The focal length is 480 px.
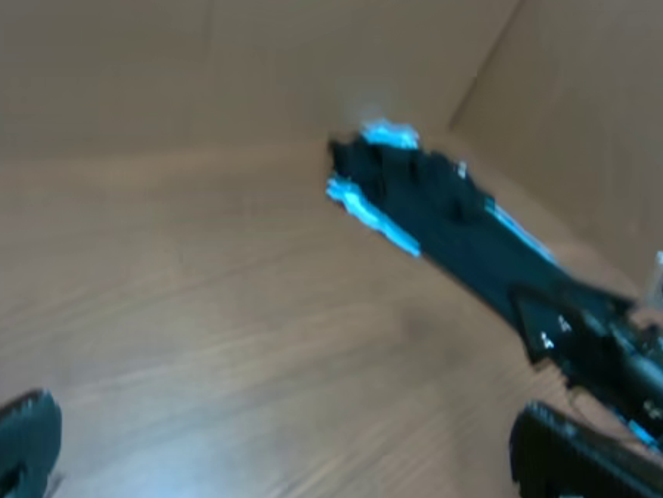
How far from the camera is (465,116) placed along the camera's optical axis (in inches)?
45.01

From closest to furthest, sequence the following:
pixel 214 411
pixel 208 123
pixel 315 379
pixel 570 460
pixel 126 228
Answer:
pixel 570 460, pixel 214 411, pixel 315 379, pixel 126 228, pixel 208 123

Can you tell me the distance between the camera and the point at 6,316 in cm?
45.5

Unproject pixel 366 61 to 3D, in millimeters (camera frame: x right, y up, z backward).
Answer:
(61, 334, -862)

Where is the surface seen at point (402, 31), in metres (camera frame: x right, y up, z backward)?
(0.123, 0.385, -0.861)

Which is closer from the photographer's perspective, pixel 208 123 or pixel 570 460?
pixel 570 460

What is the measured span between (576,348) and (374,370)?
23.0cm

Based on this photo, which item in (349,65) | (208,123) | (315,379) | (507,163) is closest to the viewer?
(315,379)

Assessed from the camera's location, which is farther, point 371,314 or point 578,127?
point 578,127

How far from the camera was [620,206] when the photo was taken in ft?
3.07

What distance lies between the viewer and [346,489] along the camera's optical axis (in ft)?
1.51

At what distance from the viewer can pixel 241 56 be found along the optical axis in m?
0.71

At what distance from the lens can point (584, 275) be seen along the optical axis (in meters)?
0.90

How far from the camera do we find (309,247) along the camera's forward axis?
0.69m

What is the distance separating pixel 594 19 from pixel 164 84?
0.77m

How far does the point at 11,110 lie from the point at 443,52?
76.9cm

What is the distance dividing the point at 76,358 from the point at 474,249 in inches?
23.98

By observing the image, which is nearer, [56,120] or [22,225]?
[22,225]

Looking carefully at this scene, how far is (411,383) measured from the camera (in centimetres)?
58.1

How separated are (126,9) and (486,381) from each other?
0.64m

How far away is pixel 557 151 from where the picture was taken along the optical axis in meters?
1.00

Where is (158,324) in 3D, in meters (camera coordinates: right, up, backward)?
(-0.191, -0.083, -0.514)

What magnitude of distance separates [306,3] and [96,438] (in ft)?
2.07
